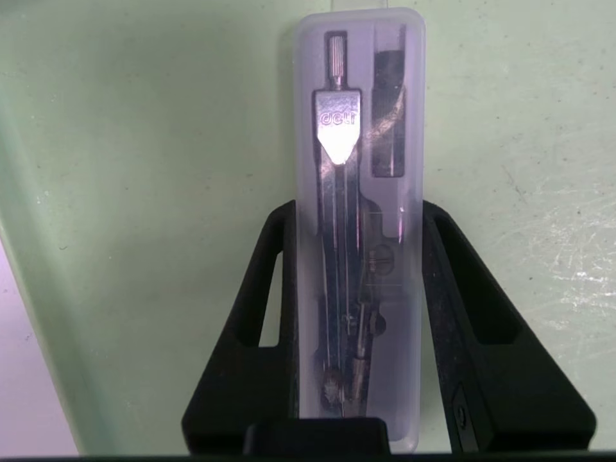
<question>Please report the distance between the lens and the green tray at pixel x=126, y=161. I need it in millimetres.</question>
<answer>132mm.</answer>
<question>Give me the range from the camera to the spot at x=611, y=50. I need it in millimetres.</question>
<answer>102mm.</answer>
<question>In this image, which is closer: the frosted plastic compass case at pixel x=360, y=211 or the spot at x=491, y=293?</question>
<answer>The spot at x=491, y=293.</answer>
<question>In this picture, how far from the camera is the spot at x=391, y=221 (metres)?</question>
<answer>0.113m.</answer>
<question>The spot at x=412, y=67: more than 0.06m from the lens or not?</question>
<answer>Yes.</answer>
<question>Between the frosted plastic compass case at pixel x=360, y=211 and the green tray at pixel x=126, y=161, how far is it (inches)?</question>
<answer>3.0in.</answer>
